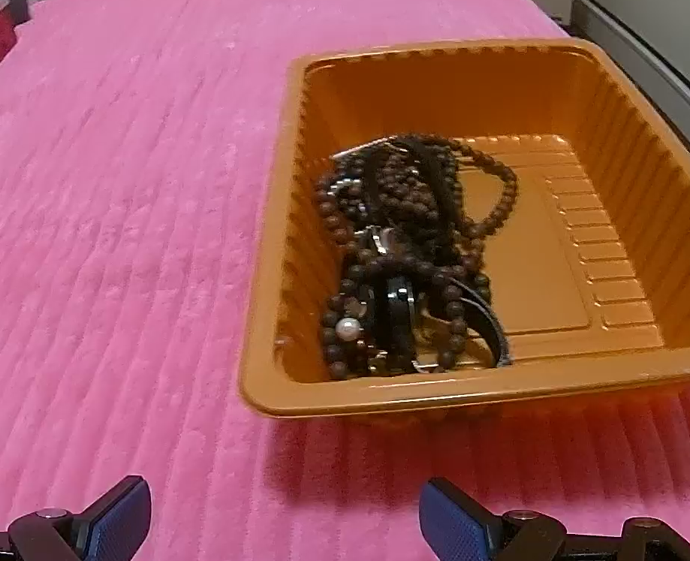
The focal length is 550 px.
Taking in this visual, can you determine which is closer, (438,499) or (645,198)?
(438,499)

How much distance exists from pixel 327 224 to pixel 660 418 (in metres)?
0.175

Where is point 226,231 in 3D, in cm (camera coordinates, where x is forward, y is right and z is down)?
(31.3, -6.7, -2.8)

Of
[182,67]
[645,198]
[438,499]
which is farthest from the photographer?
[182,67]

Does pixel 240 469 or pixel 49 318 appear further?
pixel 49 318

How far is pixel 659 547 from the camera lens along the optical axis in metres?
0.073

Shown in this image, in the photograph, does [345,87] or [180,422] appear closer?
[180,422]

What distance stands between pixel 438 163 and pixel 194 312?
6.24 inches

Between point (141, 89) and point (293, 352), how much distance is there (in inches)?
14.77

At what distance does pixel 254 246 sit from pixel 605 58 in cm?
24.6

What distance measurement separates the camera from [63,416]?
0.228 m

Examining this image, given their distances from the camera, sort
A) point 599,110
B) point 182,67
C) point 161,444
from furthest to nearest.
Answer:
point 182,67 → point 599,110 → point 161,444

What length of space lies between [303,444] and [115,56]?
0.509 metres

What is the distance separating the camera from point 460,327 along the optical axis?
0.708 feet

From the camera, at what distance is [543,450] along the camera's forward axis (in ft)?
0.680

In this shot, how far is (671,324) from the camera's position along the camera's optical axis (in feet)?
0.753

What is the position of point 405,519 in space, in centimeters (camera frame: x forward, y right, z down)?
(19.0, 2.3, 8.5)

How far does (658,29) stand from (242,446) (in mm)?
1720

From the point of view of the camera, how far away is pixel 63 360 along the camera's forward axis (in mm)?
253

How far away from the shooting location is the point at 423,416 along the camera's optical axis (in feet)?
0.713

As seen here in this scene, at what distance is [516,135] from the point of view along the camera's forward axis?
359mm

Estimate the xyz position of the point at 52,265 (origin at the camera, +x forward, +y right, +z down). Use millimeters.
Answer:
(305, -173, -13)

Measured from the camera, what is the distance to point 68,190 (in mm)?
362
